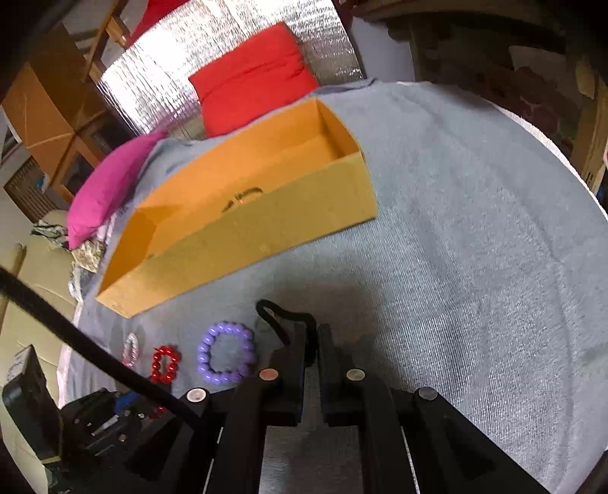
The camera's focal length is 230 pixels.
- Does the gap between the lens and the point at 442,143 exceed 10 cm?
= Yes
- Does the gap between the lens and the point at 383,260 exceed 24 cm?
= No
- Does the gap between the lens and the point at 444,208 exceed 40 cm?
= No
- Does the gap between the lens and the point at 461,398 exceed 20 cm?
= No
